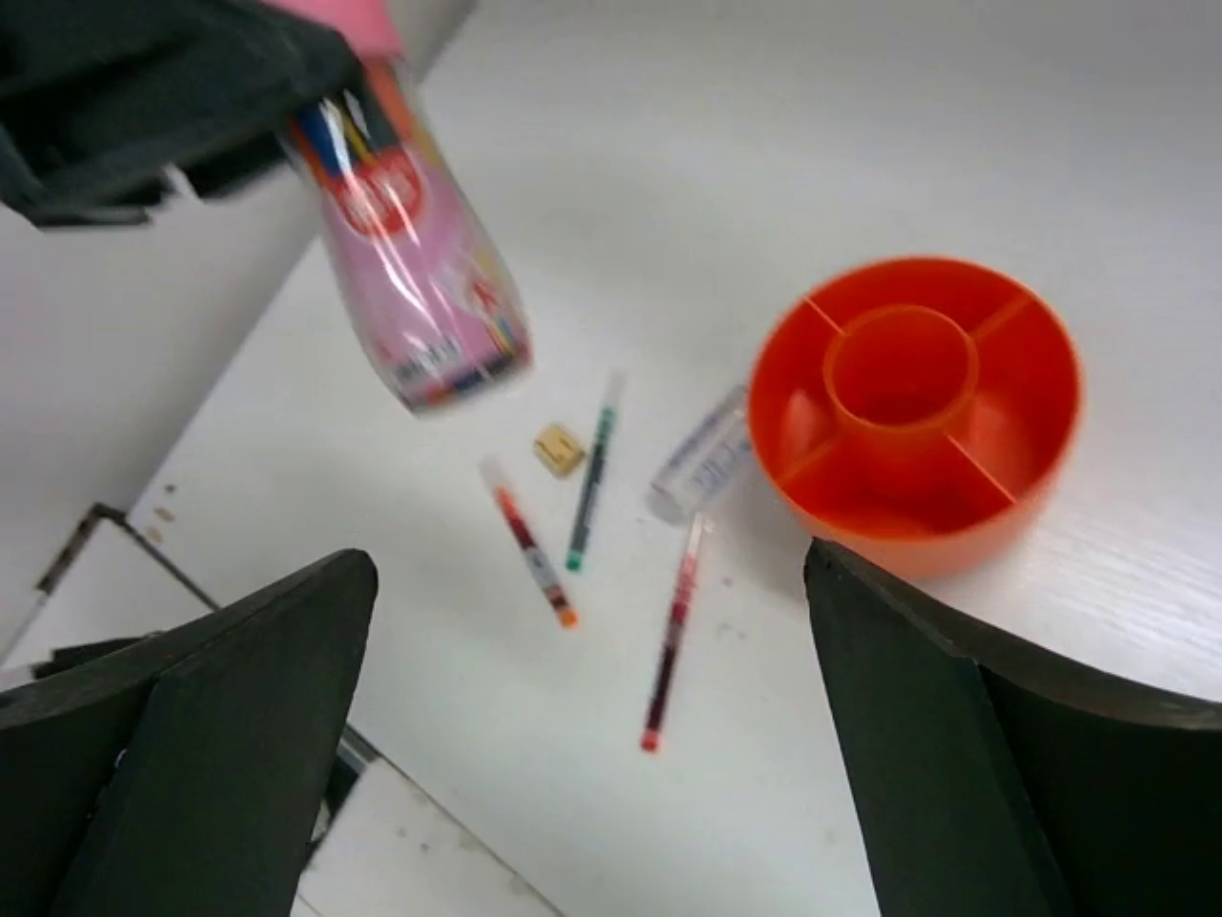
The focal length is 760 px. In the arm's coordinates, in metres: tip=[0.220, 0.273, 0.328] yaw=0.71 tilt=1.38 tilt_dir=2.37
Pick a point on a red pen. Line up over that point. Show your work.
Red pen: at (690, 564)
Where the gripper would land: (832, 746)
Error right in the image ≈ -0.070 m
Error up in the image ≈ 0.107 m
Image right, in the arm's axes = (cos(yaw), sin(yaw)) = (cos(0.71), sin(0.71)) = (0.758, 0.652)
Image up, in the arm's axes = (-sin(yaw), cos(yaw)) = (-0.652, 0.758)
Move = error right × image right + error up × image up = -0.070 × (0.758, 0.652) + 0.107 × (-0.652, 0.758) = (-0.123, 0.035) m
Target = tip + move = (0.220, 0.273) + (-0.123, 0.035) = (0.097, 0.308) m
Length of the move = √((-0.123)² + 0.035²) = 0.128 m
Lined up before moving (within 0.02 m)? 0.128 ≥ 0.02, so no
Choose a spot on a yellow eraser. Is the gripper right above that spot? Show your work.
Yellow eraser: at (558, 447)
Where the gripper would land: (832, 746)
Error right in the image ≈ -0.152 m
Error up in the image ≈ 0.197 m
Image right, in the arm's axes = (cos(yaw), sin(yaw)) = (cos(0.71), sin(0.71)) = (0.758, 0.652)
Image up, in the arm's axes = (-sin(yaw), cos(yaw)) = (-0.652, 0.758)
Move = error right × image right + error up × image up = -0.152 × (0.758, 0.652) + 0.197 × (-0.652, 0.758) = (-0.244, 0.050) m
Target = tip + move = (0.220, 0.273) + (-0.244, 0.050) = (-0.024, 0.323) m
Length of the move = √((-0.244)² + 0.050²) = 0.249 m
Lined up (within 0.02 m)? 0.249 ≥ 0.02, so no
